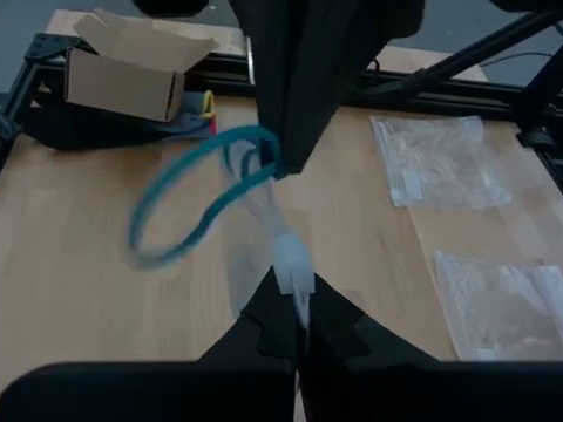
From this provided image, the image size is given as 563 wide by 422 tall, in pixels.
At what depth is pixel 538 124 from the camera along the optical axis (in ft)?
2.076

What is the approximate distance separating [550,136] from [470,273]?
0.370 m

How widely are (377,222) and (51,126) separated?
15.61 inches

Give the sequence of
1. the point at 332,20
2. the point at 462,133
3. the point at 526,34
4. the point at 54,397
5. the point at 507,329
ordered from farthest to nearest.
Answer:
the point at 462,133 → the point at 526,34 → the point at 507,329 → the point at 332,20 → the point at 54,397

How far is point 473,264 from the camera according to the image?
1.462ft

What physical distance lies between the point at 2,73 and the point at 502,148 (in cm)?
180.1

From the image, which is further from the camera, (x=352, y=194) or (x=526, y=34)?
(x=526, y=34)

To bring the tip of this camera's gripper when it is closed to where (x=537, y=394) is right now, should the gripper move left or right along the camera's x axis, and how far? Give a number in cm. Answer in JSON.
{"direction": "right", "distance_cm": 2.1}

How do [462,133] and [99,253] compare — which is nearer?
[99,253]

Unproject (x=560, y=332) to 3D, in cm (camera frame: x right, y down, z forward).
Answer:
(29.3, 12.8, 41.4)

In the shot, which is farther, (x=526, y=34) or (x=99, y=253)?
(x=526, y=34)

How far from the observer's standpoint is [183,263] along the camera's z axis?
1.230ft

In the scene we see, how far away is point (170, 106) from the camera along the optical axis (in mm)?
384

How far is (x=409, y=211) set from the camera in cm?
47.5

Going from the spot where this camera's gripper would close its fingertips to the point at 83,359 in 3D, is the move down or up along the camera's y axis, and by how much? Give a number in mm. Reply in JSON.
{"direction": "down", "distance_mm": 104}

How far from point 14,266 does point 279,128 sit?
0.341m

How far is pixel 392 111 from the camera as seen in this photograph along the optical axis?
587mm

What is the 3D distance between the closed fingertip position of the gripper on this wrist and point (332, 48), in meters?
0.069

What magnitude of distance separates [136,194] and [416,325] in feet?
1.066

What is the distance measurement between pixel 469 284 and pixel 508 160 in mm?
248

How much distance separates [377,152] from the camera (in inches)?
20.82

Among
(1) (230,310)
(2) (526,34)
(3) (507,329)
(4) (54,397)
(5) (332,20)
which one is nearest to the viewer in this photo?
(4) (54,397)

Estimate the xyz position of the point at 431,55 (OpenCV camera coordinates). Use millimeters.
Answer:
(267, -279, 698)

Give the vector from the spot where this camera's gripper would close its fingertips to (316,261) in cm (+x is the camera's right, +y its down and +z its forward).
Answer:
(3.3, 3.4, 29.7)

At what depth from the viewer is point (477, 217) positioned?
0.491 m

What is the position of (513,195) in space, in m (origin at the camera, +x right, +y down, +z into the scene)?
(0.312, -0.021, 0.529)

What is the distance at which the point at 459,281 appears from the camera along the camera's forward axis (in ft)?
1.402
